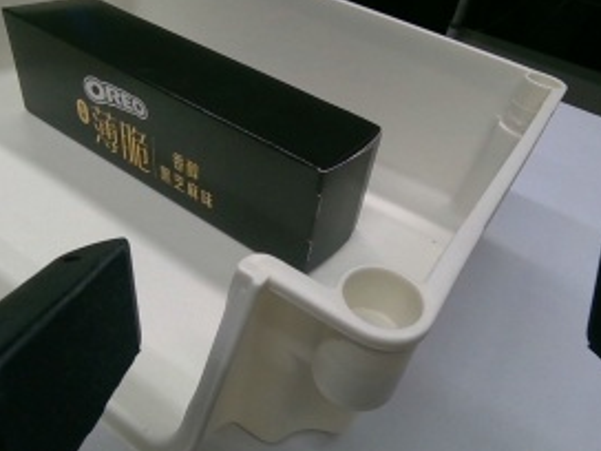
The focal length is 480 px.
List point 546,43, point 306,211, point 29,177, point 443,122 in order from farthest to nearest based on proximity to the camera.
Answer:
point 546,43 → point 443,122 → point 29,177 → point 306,211

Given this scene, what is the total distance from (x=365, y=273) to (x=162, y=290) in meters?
0.112

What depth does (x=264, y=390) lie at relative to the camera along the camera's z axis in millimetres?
125

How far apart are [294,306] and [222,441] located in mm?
77

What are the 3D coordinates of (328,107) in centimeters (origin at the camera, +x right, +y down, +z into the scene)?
(1.2, -5.0, 20.3)

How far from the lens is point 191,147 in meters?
0.199

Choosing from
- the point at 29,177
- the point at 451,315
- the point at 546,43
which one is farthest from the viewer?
the point at 546,43

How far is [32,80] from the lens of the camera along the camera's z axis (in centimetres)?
24.7

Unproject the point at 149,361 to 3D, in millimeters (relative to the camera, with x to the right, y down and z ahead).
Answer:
(-50, 45, 163)

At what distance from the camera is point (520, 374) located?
18.5cm

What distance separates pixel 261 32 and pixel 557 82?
16.6 cm

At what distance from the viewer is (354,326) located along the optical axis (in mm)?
84

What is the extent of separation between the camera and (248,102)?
7.64 inches

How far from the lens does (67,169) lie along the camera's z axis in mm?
233

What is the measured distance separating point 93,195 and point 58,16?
0.297 feet

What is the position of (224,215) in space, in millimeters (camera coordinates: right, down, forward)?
(-32, -4, 209)

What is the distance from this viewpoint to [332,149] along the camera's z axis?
0.178 metres

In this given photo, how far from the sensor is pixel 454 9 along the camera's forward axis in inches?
70.40

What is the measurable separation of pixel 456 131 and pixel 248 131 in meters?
0.122

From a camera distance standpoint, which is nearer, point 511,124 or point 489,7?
point 511,124

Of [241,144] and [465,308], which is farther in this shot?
[465,308]

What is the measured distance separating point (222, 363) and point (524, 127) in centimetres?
18.1

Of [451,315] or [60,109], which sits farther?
[60,109]
